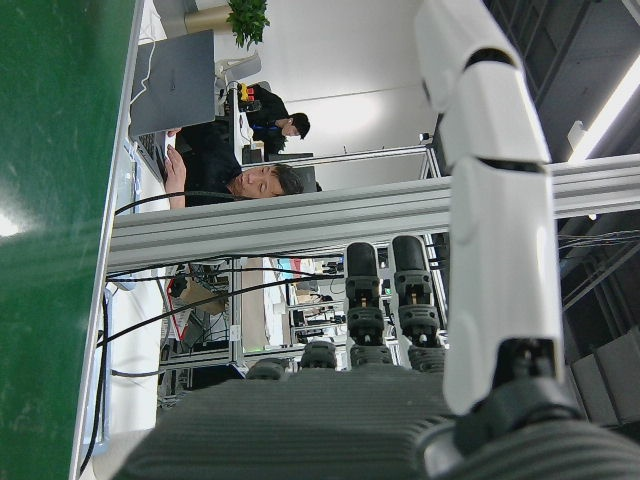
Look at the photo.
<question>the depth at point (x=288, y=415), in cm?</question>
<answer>Its depth is about 9.0cm.</answer>
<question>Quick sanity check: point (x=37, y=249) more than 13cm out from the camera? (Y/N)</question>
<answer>Y</answer>
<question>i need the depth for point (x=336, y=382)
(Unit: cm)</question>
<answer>Maybe 10.6cm.</answer>
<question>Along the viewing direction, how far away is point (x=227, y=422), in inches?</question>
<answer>That's 3.4in.</answer>
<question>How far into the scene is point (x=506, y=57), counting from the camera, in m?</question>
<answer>The depth is 0.093m.</answer>
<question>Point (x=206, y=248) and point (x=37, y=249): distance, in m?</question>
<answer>Roughly 0.262m.</answer>
